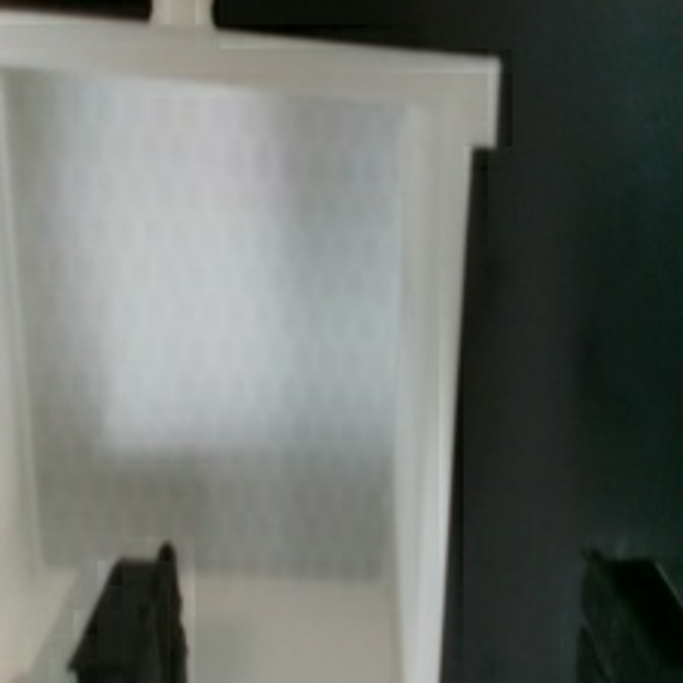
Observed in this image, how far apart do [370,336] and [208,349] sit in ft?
0.140

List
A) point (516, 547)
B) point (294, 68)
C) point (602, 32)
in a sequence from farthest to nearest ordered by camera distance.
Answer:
point (516, 547) > point (602, 32) > point (294, 68)

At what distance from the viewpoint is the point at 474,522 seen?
13.9 centimetres

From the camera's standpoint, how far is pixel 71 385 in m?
0.127

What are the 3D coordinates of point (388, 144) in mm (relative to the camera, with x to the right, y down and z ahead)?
(11, -27, 120)

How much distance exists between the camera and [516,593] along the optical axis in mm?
143

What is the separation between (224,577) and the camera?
0.138 m

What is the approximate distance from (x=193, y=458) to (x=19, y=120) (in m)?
0.063

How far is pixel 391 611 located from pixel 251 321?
2.35 inches

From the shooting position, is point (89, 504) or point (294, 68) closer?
point (294, 68)

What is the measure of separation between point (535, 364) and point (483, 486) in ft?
0.078

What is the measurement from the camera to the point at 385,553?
13.9cm

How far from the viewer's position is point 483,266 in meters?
0.126

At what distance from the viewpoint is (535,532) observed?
0.140 meters

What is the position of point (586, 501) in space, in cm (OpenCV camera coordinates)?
(6.9, 2.7, 13.9)

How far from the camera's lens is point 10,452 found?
0.128 metres

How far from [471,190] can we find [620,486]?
66 mm

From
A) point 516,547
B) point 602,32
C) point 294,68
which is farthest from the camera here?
point 516,547

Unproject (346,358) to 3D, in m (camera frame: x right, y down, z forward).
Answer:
(0.000, 0.003, 0.129)

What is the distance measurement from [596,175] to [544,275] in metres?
0.019

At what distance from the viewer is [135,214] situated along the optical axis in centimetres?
12.1

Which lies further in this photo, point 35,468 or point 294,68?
point 35,468
